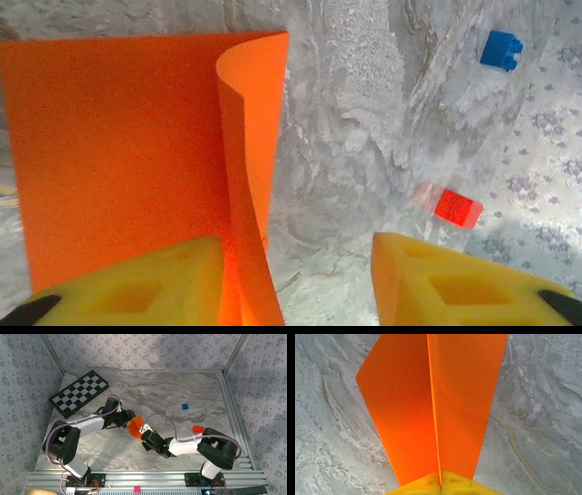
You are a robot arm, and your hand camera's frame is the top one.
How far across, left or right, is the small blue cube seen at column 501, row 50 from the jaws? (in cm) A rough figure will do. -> right: 19
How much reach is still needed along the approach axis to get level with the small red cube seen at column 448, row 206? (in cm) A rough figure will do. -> 25
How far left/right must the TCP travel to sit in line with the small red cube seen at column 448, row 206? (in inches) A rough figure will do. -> right: 6
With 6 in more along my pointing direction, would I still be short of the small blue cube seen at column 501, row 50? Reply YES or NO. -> YES
